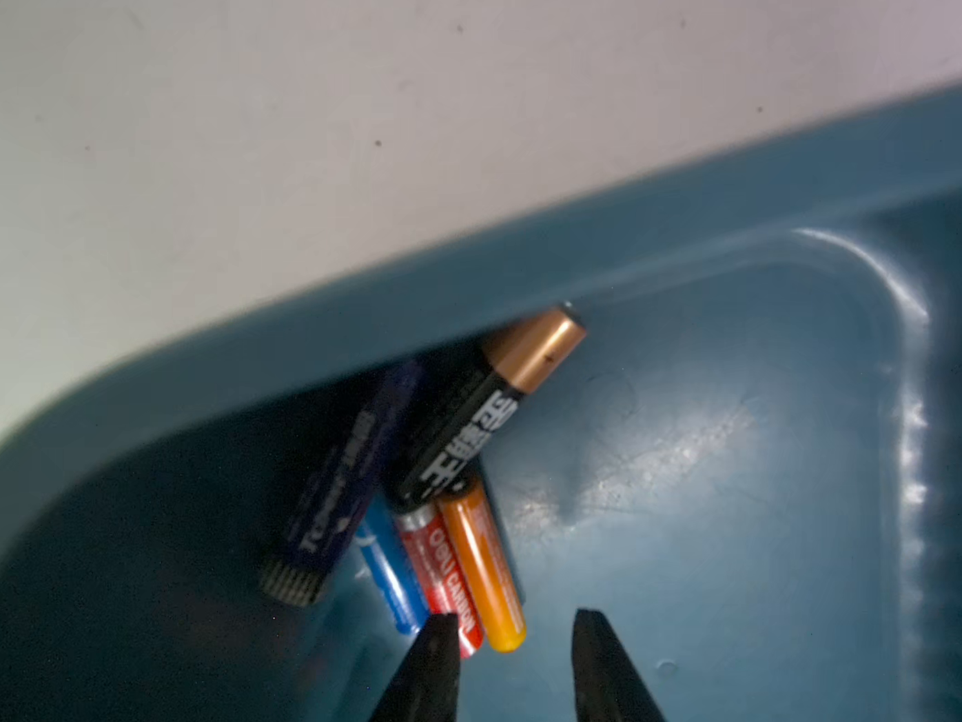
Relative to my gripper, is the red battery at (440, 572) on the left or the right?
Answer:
left
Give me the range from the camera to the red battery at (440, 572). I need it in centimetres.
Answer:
11.4
